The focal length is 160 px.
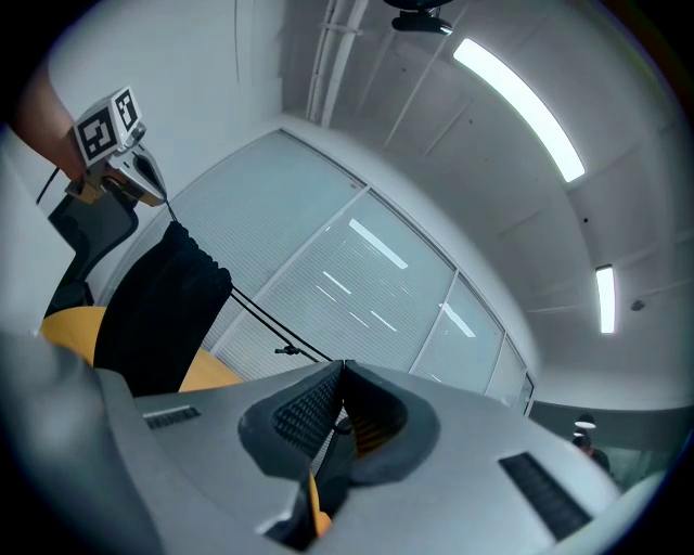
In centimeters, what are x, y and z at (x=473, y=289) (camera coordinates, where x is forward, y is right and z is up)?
(135.8, 121.6, -9.2)

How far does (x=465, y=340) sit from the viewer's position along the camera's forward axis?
1.22m

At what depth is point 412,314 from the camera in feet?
3.66

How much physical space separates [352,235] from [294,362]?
0.90 meters

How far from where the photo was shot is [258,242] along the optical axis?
0.94m

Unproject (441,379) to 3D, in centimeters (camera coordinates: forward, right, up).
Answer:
(108.6, 75.3, -79.7)

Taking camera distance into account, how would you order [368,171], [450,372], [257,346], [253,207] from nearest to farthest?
[257,346] < [253,207] < [450,372] < [368,171]

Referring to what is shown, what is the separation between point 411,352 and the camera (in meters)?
1.06

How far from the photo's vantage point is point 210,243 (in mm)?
854

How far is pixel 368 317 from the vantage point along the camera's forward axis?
1.03 m

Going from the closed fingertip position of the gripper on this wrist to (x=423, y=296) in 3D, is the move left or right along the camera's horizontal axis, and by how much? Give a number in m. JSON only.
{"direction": "right", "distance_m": 0.580}

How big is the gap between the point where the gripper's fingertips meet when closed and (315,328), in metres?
0.88

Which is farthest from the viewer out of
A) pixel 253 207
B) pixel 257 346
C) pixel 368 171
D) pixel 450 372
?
pixel 368 171

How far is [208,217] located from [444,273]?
1.85 m

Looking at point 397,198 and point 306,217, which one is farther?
point 397,198

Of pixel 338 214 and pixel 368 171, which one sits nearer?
pixel 338 214

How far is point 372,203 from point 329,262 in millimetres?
624

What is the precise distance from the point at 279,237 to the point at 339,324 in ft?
2.19

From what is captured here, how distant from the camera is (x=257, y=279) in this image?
90.1 centimetres

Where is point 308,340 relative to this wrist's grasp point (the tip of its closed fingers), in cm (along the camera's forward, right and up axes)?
(80.0, -22.2, -29.9)

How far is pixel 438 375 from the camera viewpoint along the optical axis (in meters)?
1.08

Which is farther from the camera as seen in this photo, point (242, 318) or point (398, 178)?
point (398, 178)

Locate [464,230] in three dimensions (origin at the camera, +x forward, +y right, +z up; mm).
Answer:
(1521, 1274, 548)

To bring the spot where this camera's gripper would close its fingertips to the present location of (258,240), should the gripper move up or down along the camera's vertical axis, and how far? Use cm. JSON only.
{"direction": "up", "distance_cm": 30.9}

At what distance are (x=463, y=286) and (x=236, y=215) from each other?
1923 mm

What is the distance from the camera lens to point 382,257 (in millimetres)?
1140

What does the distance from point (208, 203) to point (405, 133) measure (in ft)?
6.19
